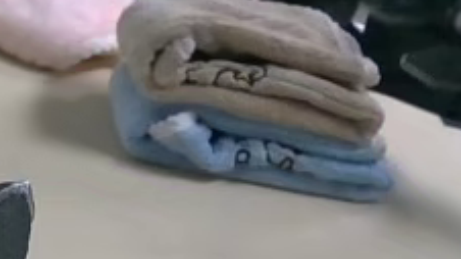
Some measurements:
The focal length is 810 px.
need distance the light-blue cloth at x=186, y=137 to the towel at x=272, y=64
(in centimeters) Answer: 6.7
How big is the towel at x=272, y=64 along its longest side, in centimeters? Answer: 14.4
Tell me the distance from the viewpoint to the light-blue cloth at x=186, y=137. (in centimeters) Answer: 41.7
